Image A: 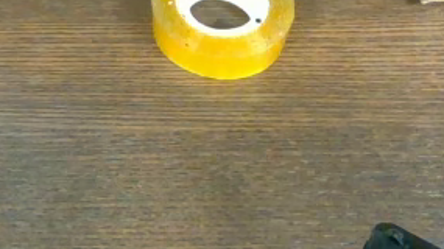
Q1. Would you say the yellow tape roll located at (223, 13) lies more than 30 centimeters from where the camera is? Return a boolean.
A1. False

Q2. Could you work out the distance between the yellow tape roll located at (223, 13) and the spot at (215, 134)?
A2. 5.7 centimeters.

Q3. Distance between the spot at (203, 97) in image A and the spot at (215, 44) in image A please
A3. 2.3 centimeters.

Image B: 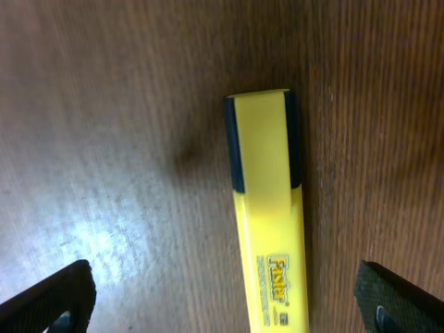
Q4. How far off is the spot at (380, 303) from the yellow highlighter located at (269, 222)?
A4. 4.2 centimeters.

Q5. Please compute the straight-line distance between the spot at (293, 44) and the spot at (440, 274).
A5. 11.8 centimeters.

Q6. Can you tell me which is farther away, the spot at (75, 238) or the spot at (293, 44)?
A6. The spot at (75, 238).

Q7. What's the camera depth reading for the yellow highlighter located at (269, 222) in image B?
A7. 11.0 centimeters.

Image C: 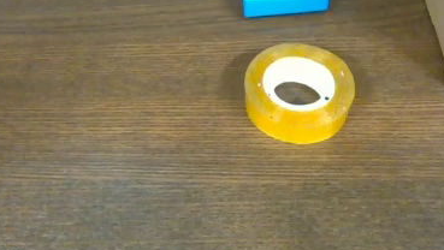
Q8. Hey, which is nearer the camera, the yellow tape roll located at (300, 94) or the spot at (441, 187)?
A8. The spot at (441, 187).

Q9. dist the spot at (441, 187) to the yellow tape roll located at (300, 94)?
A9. 8.5 centimeters.

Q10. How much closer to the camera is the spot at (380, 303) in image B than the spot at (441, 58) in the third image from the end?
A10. 14.2 centimeters.

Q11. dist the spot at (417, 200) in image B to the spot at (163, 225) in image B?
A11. 10.6 centimeters.

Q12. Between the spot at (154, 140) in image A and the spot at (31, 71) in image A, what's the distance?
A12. 6.2 centimeters.

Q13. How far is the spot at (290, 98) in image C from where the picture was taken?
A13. 22.2 centimeters.

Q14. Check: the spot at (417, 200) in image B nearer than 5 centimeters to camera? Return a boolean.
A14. False

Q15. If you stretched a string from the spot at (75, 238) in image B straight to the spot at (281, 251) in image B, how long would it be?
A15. 9.3 centimeters.

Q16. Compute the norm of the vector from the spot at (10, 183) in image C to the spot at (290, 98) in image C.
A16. 16.3 centimeters.

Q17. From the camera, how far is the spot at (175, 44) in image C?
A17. 25.0 centimeters.

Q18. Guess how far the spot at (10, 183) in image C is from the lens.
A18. 21.2 centimeters.

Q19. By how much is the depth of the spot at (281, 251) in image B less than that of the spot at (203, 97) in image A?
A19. 9.4 centimeters.

